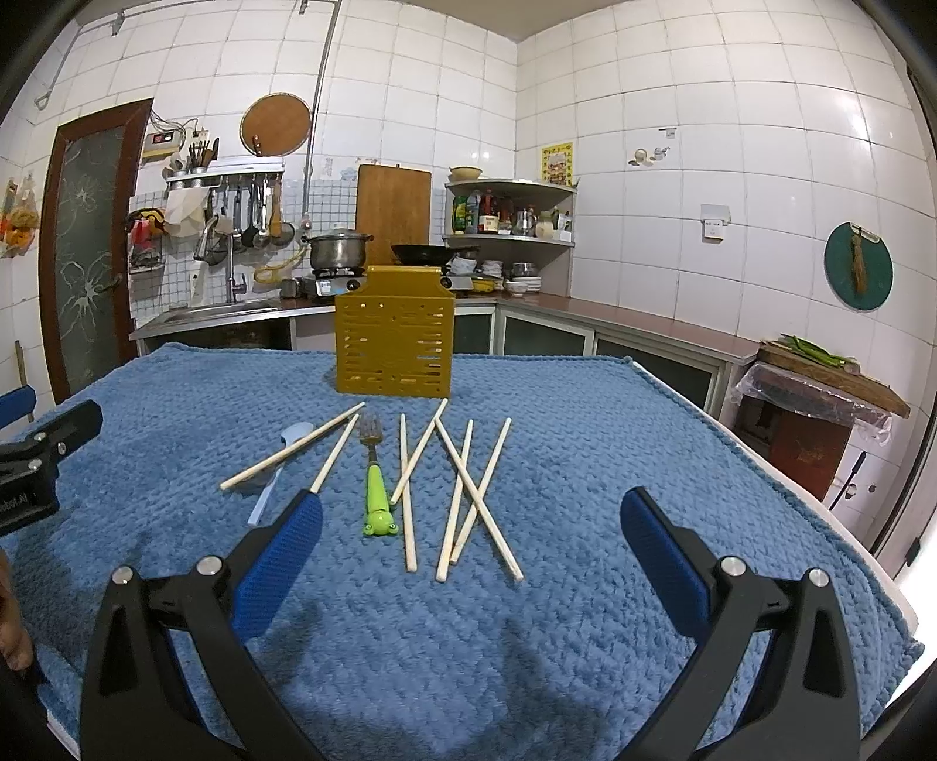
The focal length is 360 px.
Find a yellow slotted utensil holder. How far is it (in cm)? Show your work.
Position in the image: (394, 346)
Endpoints: (334, 329), (453, 333)
Size in pixels = sqrt((453 - 334)^2 + (333 - 329)^2) = 119 px
True size ≈ 15.3 cm
Depth = focal length * true size / size in pixels = 360 * 15.3 / 119 = 46.3 cm
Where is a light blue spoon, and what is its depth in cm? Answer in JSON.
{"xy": [276, 469], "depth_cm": 28.0}
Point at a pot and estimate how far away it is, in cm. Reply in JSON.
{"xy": [340, 252], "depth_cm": 133.4}
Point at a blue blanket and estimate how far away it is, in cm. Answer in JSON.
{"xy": [586, 469], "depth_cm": 32.2}
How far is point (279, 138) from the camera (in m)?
1.27
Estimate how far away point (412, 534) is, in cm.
22.9
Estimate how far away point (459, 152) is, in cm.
187.7
